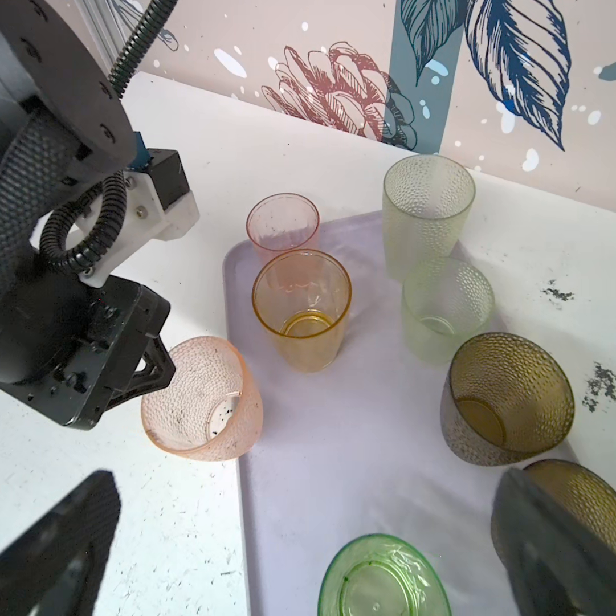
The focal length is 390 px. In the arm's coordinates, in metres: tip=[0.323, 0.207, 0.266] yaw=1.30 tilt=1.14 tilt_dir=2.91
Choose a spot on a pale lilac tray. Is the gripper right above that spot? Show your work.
Pale lilac tray: at (349, 469)
Where the gripper would land: (335, 557)
Gap right in the picture ≈ 0.014 m
Gap up in the picture ≈ 0.057 m
Picture right, in the arm's axes = (cos(yaw), sin(yaw)) = (cos(1.30), sin(1.30)) = (0.267, 0.964)
Picture up, in the arm's axes = (-sin(yaw), cos(yaw)) = (-0.964, 0.267)
Move = gap right * picture right + gap up * picture up = 0.014 * (0.267, 0.964) + 0.057 * (-0.964, 0.267) = (-0.051, 0.029) m
Goal = tip + move = (0.323, 0.207) + (-0.051, 0.029) = (0.272, 0.236) m
Length of the move = sqrt((-0.051)^2 + 0.029^2) = 0.059 m
Lined up (within 0.02 m)? 0.059 >= 0.02, so no
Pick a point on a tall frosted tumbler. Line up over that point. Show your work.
Tall frosted tumbler: at (428, 184)
Where the gripper would land: (335, 557)
Gap right in the picture ≈ 0.113 m
Gap up in the picture ≈ 0.281 m
Picture right, in the arm's axes = (cos(yaw), sin(yaw)) = (cos(1.30), sin(1.30)) = (0.267, 0.964)
Picture up, in the arm's axes = (-sin(yaw), cos(yaw)) = (-0.964, 0.267)
Move = gap right * picture right + gap up * picture up = 0.113 * (0.267, 0.964) + 0.281 * (-0.964, 0.267) = (-0.241, 0.184) m
Goal = tip + move = (0.323, 0.207) + (-0.241, 0.184) = (0.082, 0.391) m
Length of the move = sqrt((-0.241)^2 + 0.184^2) = 0.303 m
Already lined up (within 0.02 m)? 0.303 >= 0.02, so no
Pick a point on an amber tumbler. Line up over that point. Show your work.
Amber tumbler: at (508, 400)
Where the gripper would land: (335, 557)
Gap right in the picture ≈ 0.149 m
Gap up in the picture ≈ 0.095 m
Picture right, in the arm's axes = (cos(yaw), sin(yaw)) = (cos(1.30), sin(1.30)) = (0.267, 0.964)
Picture up, in the arm's axes = (-sin(yaw), cos(yaw)) = (-0.964, 0.267)
Move = gap right * picture right + gap up * picture up = 0.149 * (0.267, 0.964) + 0.095 * (-0.964, 0.267) = (-0.052, 0.169) m
Goal = tip + move = (0.323, 0.207) + (-0.052, 0.169) = (0.271, 0.376) m
Length of the move = sqrt((-0.052)^2 + 0.169^2) = 0.177 m
Already lined up (within 0.02 m)? 0.177 >= 0.02, so no
